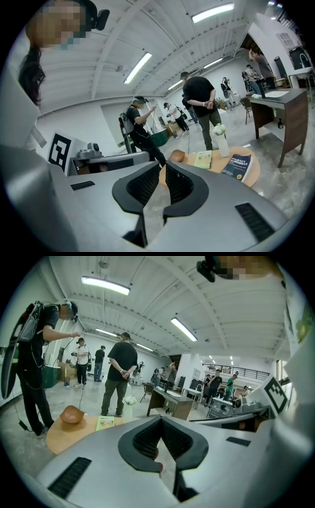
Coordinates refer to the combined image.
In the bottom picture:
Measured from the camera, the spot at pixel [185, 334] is 264 centimeters away.
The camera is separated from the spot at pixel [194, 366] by 340 centimeters.
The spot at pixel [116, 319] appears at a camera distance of 233 centimeters.
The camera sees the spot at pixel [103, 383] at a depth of 154 centimeters.
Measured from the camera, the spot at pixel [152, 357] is 528 centimeters away.
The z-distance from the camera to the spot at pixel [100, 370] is 312 centimeters.
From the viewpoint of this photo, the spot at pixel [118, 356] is 106 centimeters away.
